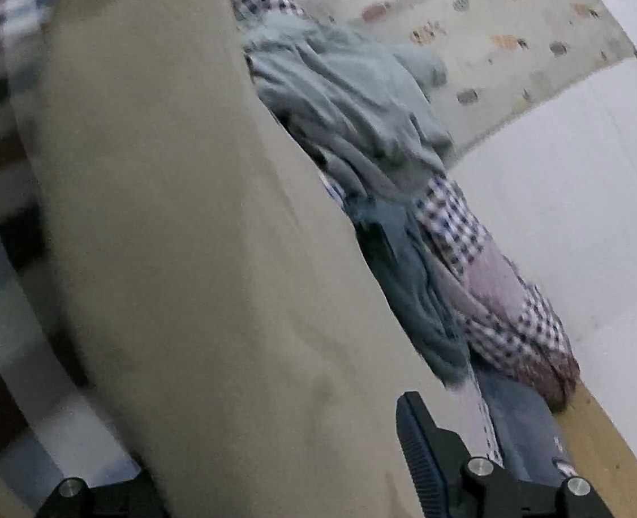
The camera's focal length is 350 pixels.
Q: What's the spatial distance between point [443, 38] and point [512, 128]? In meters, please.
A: Straight line: 0.505 m.
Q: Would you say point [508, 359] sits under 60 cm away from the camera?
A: No
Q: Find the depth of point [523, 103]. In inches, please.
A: It's roughly 49.0 in from the lens.
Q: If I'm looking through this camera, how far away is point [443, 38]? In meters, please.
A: Somewhere near 1.270 m.
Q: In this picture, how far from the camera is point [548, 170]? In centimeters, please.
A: Somewhere near 127.3 cm.
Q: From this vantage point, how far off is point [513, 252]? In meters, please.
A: 1.372 m, roughly.
